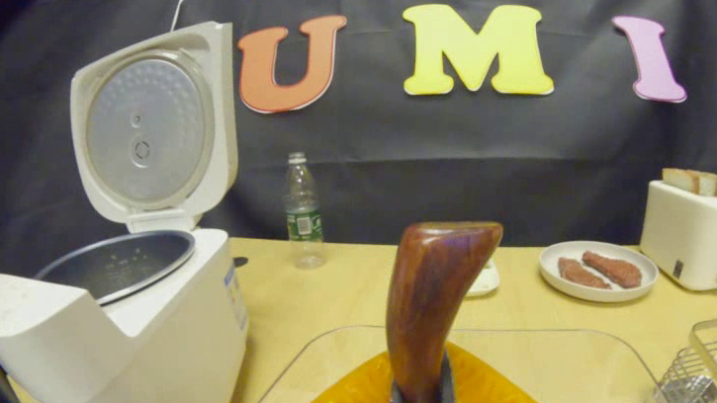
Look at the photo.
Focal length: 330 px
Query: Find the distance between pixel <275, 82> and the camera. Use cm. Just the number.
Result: 73.8
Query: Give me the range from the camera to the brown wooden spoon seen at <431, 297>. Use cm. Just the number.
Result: 7.9
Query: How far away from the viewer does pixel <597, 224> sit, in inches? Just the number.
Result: 23.1
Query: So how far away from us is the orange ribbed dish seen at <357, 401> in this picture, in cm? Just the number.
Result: 8.7
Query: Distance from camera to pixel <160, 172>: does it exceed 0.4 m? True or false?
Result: False.
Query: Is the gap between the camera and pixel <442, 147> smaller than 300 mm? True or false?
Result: False.
